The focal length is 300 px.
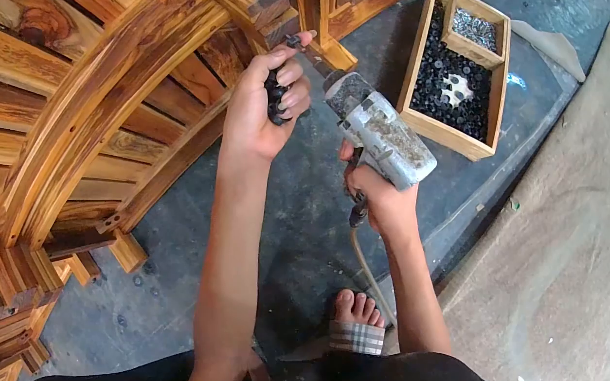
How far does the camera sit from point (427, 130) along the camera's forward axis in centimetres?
51.9

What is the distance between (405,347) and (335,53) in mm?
513

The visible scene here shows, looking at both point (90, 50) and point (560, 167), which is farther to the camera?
point (560, 167)

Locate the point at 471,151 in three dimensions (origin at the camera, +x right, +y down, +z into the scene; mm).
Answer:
(322, -85, 514)

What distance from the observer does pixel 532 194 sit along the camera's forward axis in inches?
20.45

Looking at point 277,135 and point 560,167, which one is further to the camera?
point 560,167

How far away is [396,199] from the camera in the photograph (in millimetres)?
289

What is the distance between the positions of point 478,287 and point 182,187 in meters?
0.653

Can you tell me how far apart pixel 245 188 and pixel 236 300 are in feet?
0.408

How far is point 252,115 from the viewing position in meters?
0.278

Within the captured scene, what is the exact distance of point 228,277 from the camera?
0.301 metres

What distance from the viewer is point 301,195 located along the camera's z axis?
0.567 m

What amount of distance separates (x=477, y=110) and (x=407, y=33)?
23.2 centimetres

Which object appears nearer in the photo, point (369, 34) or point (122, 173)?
point (122, 173)

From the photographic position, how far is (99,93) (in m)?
0.245

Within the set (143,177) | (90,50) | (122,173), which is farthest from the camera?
(143,177)

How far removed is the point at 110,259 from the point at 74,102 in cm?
46.4

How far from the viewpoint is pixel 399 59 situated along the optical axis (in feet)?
1.897

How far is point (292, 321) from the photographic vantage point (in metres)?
0.550

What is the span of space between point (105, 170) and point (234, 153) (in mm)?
314

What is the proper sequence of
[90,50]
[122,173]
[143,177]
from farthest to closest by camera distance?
[143,177] > [122,173] > [90,50]

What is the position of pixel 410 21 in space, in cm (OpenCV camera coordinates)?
(24.1, -40.1, 58.6)

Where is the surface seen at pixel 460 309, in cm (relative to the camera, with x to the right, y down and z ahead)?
(33.1, 24.1, 53.2)
